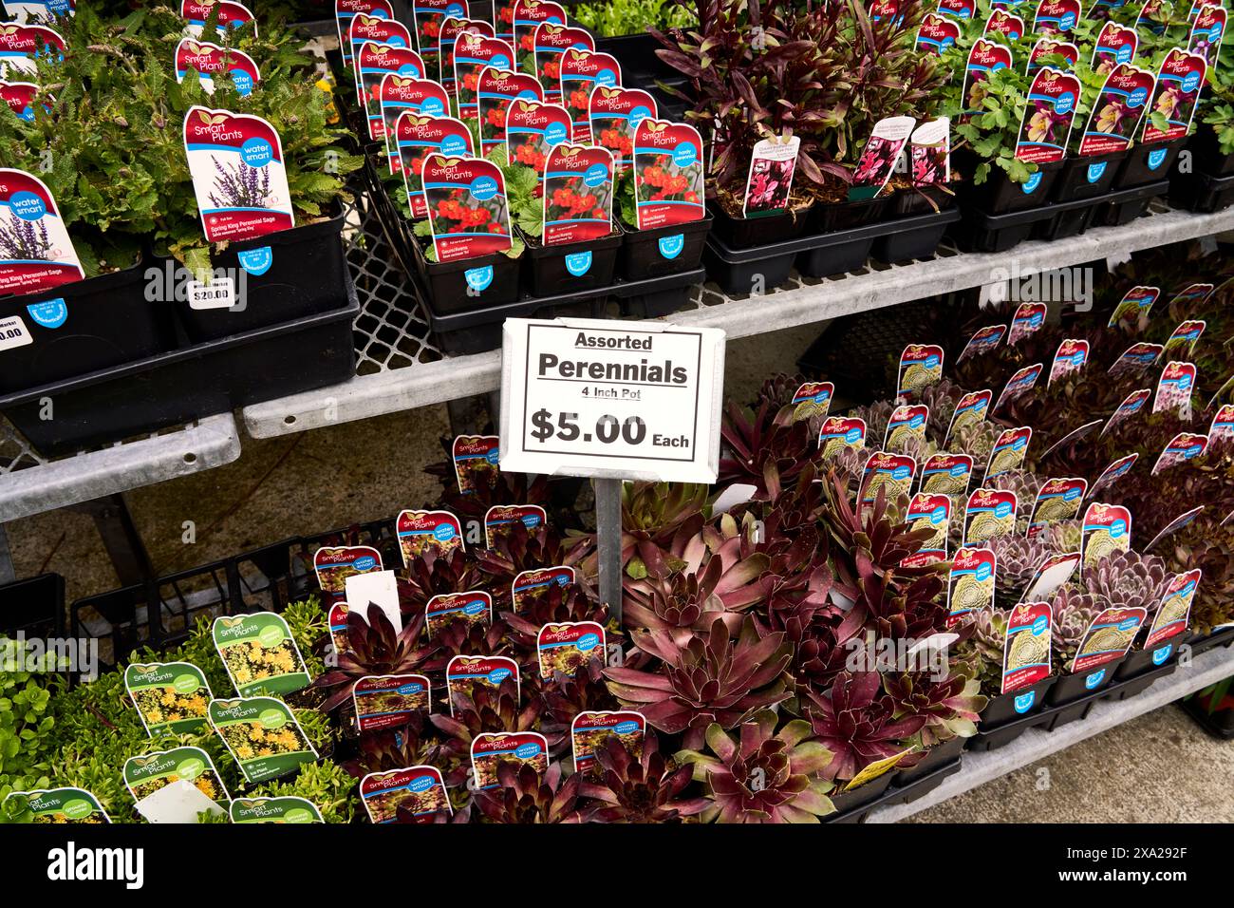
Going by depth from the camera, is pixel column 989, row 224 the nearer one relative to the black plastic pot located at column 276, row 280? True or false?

False

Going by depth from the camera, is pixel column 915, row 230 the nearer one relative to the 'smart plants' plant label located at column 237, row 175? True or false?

False

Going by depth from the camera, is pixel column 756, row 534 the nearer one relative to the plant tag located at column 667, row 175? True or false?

False

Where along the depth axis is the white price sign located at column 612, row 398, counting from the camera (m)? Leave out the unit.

0.949

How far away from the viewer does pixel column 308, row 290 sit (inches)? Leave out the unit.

38.3

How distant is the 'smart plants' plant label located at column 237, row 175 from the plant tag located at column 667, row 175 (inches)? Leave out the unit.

14.3

